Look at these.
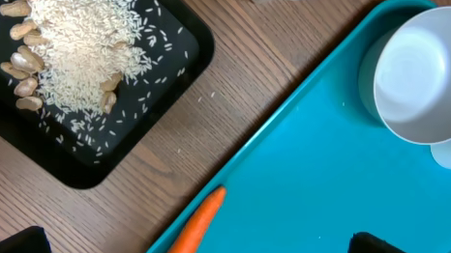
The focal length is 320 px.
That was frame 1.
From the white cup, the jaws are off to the left as seen in the photo.
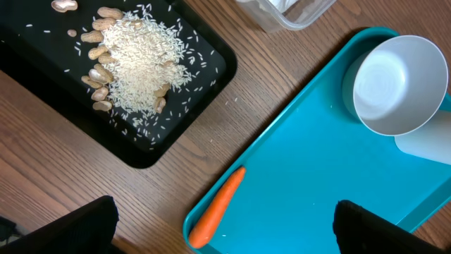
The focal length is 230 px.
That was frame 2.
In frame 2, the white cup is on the right.
